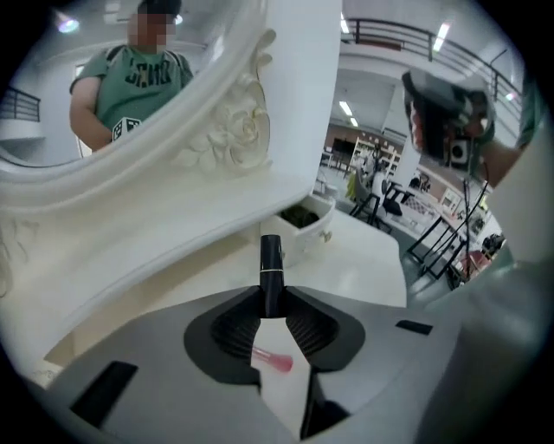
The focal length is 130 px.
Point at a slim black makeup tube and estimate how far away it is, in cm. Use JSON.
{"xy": [270, 259], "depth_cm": 11.2}
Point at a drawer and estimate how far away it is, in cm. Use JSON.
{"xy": [318, 228], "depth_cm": 20.8}
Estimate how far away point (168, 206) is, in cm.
17.1
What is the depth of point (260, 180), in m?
0.274
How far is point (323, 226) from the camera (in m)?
0.220
